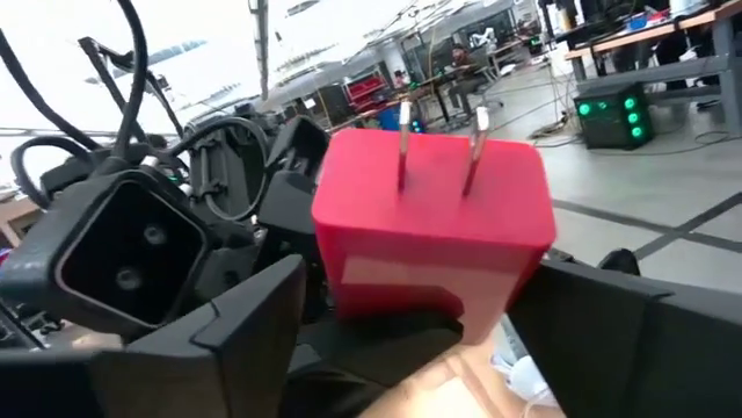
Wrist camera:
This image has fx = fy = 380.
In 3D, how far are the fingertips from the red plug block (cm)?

3.7

